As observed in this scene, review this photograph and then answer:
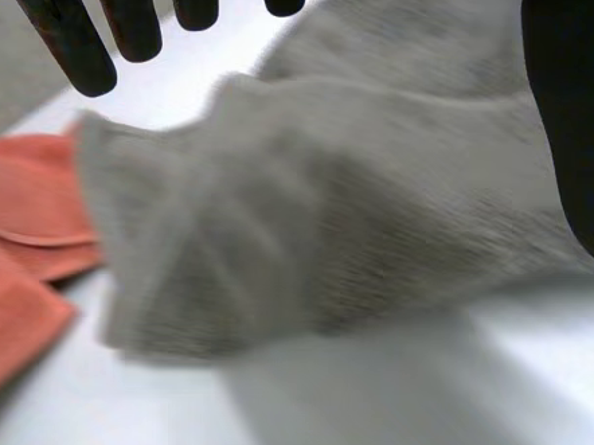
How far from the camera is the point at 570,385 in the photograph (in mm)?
173

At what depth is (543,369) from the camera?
0.180 metres

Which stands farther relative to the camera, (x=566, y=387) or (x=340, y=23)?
(x=340, y=23)

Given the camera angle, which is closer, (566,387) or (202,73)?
(566,387)

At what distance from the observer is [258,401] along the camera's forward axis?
221 mm

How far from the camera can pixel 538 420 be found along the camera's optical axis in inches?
6.75

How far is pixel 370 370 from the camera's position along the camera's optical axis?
208 mm

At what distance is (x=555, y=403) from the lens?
0.172 metres

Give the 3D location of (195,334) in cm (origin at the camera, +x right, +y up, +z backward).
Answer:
(-4.8, -5.2, -24.8)

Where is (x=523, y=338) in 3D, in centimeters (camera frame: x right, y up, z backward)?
(8.1, -4.2, -18.9)

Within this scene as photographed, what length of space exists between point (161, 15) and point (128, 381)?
20.24 inches

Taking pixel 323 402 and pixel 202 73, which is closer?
pixel 323 402

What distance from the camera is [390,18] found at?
0.343 metres

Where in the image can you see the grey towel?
(339, 225)

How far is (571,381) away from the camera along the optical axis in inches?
6.84

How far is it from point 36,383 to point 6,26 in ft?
1.487

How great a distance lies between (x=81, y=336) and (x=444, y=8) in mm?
289

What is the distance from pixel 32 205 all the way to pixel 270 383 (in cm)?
21.2
